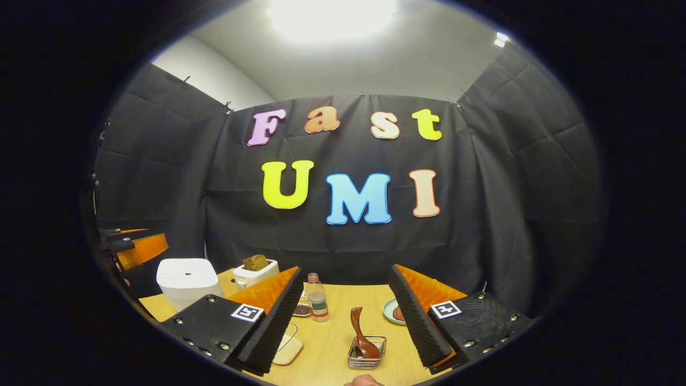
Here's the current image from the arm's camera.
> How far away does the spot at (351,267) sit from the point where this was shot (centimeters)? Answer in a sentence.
The camera sees the spot at (351,267) at a depth of 85.7cm.
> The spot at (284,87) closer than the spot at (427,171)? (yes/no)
no
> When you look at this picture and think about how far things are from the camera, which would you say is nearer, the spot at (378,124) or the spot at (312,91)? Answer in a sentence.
Looking at the spot at (378,124) and the spot at (312,91), the camera sits closer to the spot at (378,124).
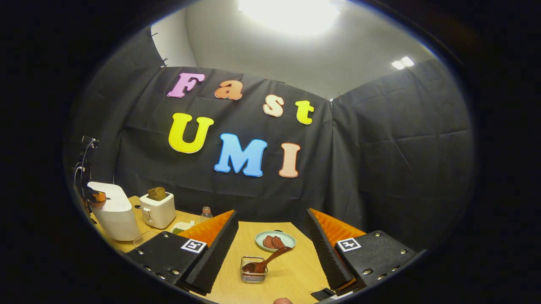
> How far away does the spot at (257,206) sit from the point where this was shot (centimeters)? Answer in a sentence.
The camera sees the spot at (257,206) at a depth of 91.8cm.
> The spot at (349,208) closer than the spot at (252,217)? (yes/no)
yes
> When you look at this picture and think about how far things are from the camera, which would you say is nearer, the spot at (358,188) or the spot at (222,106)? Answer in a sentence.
Looking at the spot at (358,188) and the spot at (222,106), the camera sits closer to the spot at (358,188).
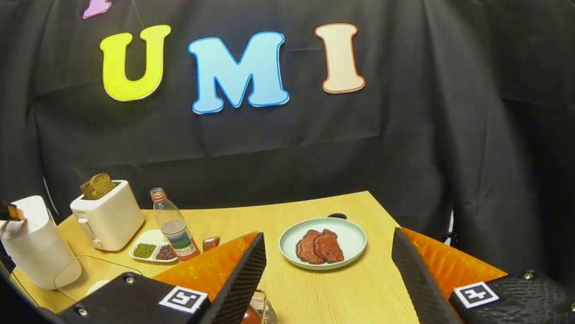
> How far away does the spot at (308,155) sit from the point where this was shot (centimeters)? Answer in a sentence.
The camera sees the spot at (308,155) at a depth of 91.2cm.
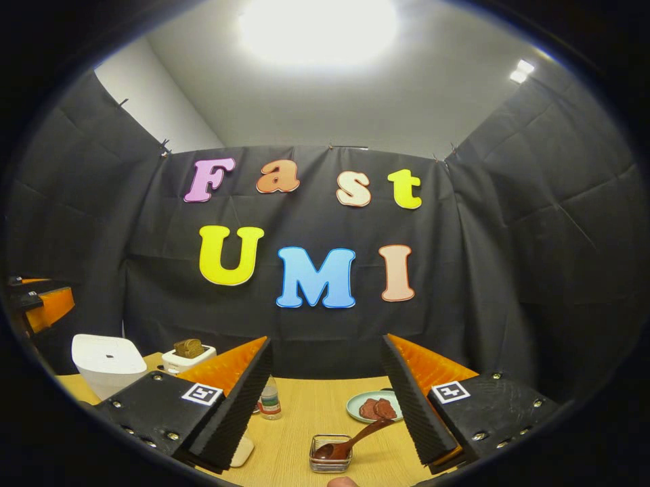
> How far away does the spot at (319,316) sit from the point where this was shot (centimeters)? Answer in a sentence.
The camera sees the spot at (319,316) at a depth of 90.3cm.
